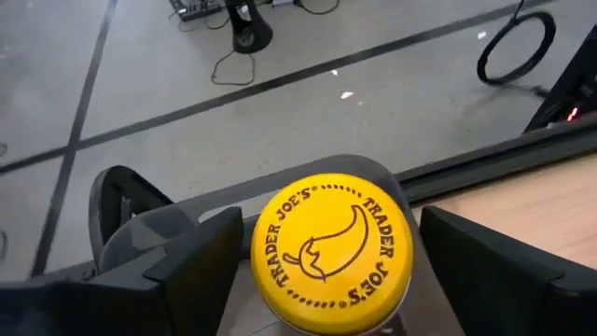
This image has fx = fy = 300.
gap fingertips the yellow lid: 1.1 inches.
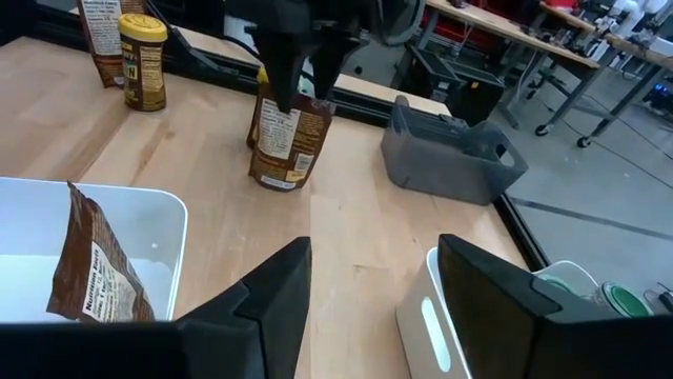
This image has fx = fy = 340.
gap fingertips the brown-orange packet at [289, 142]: 10.9 inches.
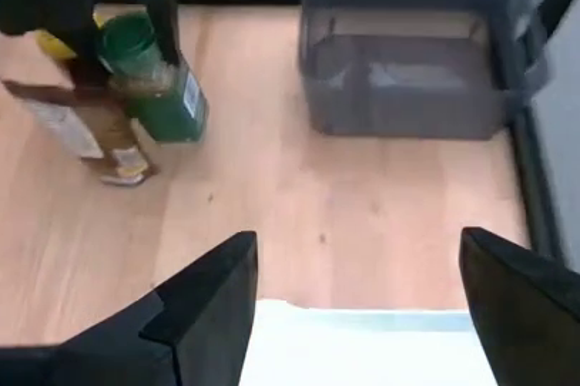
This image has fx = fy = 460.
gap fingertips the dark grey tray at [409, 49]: 15.8 inches.
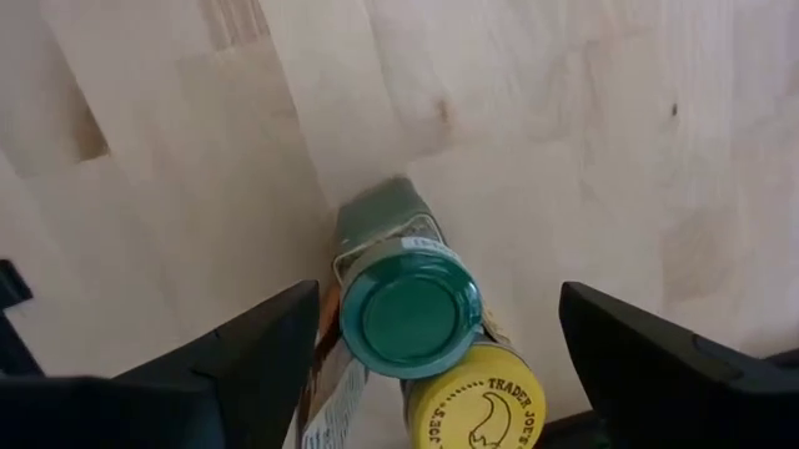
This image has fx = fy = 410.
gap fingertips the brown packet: 2.5 inches.
